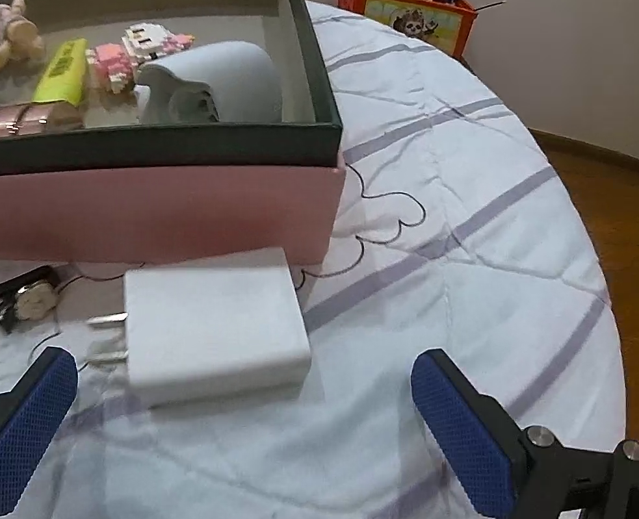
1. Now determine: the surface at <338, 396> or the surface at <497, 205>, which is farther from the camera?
The surface at <497, 205>
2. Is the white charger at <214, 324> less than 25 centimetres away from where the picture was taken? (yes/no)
Yes
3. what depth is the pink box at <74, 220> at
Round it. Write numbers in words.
Eleven centimetres
